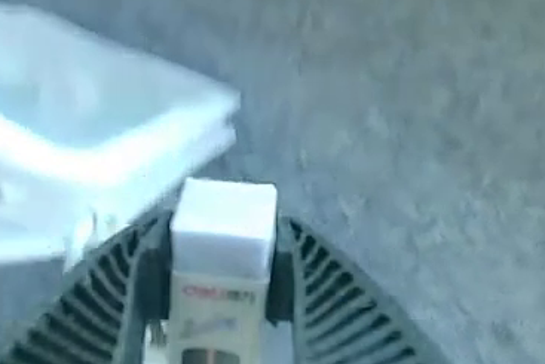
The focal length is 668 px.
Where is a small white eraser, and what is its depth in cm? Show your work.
Position in the image: (218, 303)
Edges: (169, 319), (262, 325)
Size in pixels = sqrt((262 - 169)^2 + (325 - 319)^2) = 93 px
Actual size: about 1.7 cm
Distance from the camera = focal length * actual size / size in pixels = 668 * 1.7 / 93 = 12.2 cm
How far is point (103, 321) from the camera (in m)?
0.10
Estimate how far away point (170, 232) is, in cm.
12.2
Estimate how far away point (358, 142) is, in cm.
32.8
